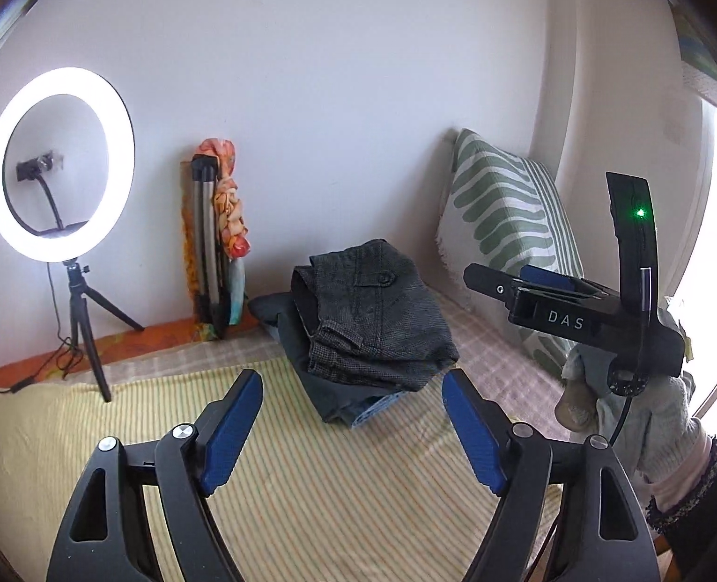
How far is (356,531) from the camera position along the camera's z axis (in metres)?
0.229

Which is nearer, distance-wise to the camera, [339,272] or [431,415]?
[431,415]

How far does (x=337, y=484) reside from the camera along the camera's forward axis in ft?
0.910

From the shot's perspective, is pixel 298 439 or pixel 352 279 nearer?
pixel 298 439

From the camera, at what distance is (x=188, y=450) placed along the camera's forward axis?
0.064 metres

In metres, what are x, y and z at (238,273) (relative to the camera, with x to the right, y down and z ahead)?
(-0.185, -0.027, 0.418)

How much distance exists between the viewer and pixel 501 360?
0.519 meters

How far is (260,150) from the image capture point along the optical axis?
403 mm

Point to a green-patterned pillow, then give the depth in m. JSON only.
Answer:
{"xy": [504, 229], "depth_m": 0.569}

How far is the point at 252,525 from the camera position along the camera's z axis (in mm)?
214

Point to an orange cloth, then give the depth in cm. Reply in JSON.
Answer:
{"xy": [230, 207], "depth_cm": 36.8}

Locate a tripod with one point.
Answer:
(77, 287)

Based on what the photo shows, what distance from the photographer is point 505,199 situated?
1.843 ft

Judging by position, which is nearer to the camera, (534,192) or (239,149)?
(239,149)

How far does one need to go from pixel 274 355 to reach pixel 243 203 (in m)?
0.256

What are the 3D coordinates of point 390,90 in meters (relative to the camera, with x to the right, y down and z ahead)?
(0.064, -0.388, 0.457)

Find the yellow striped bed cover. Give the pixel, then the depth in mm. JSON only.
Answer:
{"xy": [312, 491], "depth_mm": 265}

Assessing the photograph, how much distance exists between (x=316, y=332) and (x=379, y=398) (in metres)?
0.127

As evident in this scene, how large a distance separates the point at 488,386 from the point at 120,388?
605mm

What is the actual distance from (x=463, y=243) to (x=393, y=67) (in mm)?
421

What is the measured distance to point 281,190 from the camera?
1.523 feet
